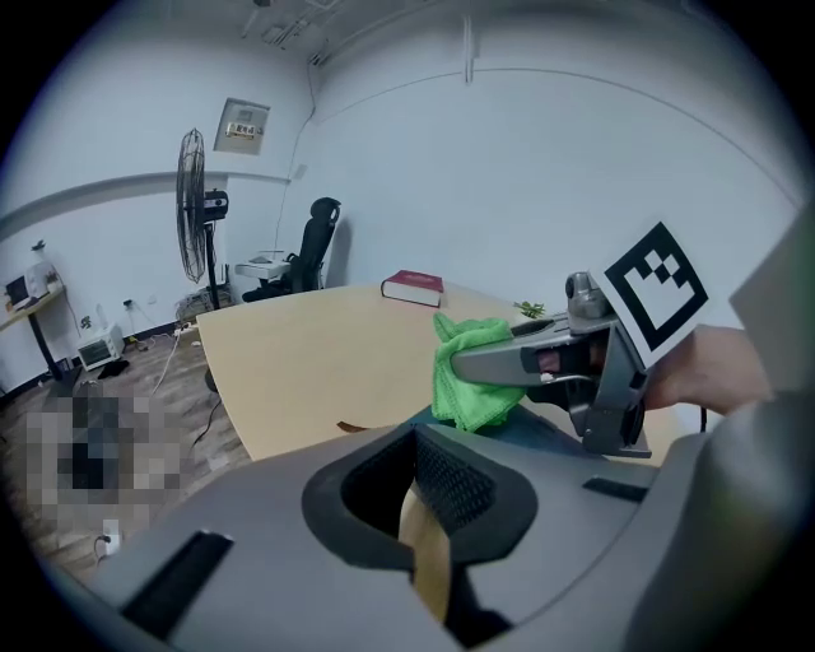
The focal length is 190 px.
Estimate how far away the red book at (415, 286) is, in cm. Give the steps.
Real size: about 16.5 cm
Edges: (384, 281), (442, 292)
Size in the image = sqrt((442 - 384)^2 + (292 - 281)^2) = 59 px
Distance from the camera = focal length * real size / size in the image = 190 * 16.5 / 59 = 53.1 cm
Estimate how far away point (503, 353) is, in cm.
13.0
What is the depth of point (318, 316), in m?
0.366
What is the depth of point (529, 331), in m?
0.176
